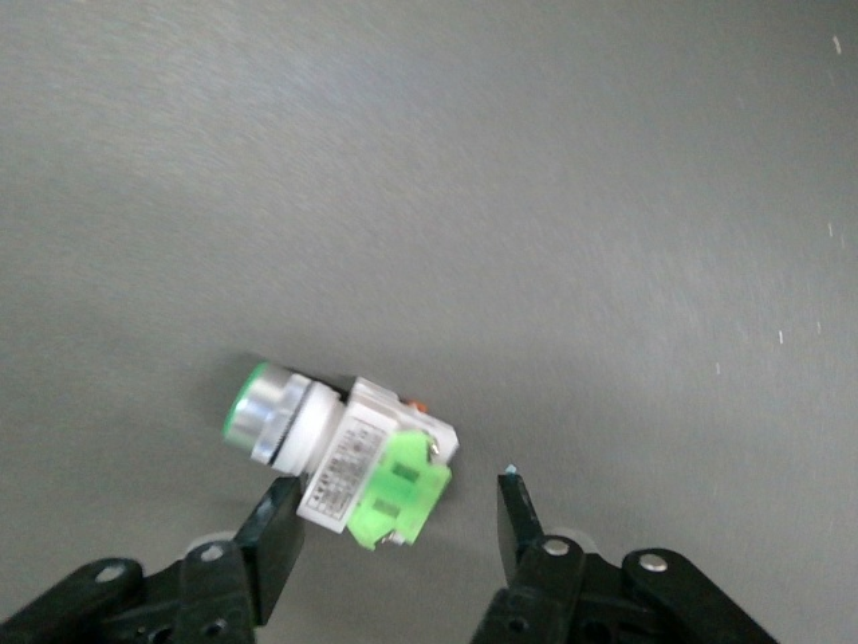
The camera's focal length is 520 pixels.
Image-frame vertical shift to point the jaws at the green button at (x=342, y=450):
Up.
